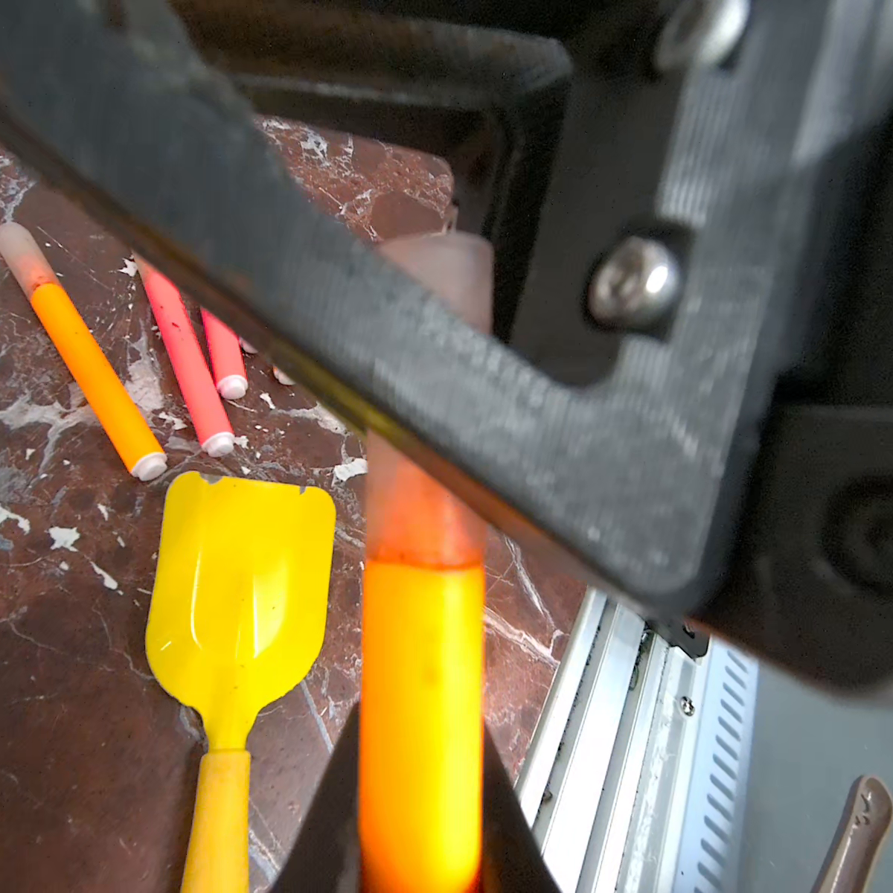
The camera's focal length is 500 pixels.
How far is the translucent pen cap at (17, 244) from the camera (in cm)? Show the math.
Actual size ≈ 3.6 cm
Opposite edges: (4, 223), (41, 285)
Size in pixels = √((41 - 4)² + (285 - 223)²) = 72 px
Depth = focal length · actual size / size in pixels = 500 · 3.6 / 72 = 25.0 cm
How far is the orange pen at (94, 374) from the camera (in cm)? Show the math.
Actual size ≈ 13.7 cm
Opposite edges: (6, 223), (155, 477)
Size in pixels = √((155 - 6)² + (477 - 223)²) = 294 px
Depth = focal length · actual size / size in pixels = 500 · 13.7 / 294 = 23.3 cm
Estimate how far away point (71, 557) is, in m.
0.20
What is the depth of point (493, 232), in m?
0.07
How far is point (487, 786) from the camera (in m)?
0.07
